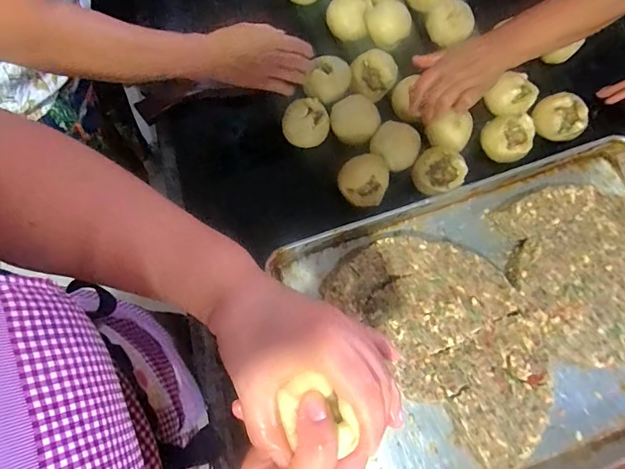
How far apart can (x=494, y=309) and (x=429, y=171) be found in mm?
215

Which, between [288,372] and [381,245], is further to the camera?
[381,245]

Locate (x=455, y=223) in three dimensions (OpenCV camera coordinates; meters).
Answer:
(0.223, -0.017, 0.673)

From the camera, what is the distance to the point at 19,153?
0.279 m

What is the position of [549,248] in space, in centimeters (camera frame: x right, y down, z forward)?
(34.0, 2.0, 62.6)

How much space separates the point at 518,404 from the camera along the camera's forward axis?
0.566 meters

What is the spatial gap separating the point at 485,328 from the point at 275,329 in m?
0.401

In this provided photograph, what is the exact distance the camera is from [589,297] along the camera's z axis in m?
0.606

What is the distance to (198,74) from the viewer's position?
538mm

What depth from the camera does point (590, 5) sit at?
0.549 metres

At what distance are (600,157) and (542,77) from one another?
20.8cm

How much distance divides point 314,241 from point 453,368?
25.3 cm

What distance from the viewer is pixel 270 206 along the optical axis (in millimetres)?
791

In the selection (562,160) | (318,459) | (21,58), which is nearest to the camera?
(318,459)

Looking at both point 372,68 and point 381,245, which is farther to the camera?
point 372,68

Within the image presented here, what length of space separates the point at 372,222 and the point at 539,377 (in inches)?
11.74

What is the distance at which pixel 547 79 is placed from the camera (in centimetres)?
82.0

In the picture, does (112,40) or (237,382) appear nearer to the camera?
(237,382)

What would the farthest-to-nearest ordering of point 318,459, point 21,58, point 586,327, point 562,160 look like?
1. point 562,160
2. point 586,327
3. point 21,58
4. point 318,459

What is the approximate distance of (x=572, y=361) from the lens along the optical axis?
59.4 centimetres

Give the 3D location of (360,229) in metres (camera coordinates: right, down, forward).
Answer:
(0.073, -0.008, 0.659)

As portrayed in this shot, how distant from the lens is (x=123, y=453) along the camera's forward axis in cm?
25.8

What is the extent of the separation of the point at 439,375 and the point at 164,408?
35.9 cm
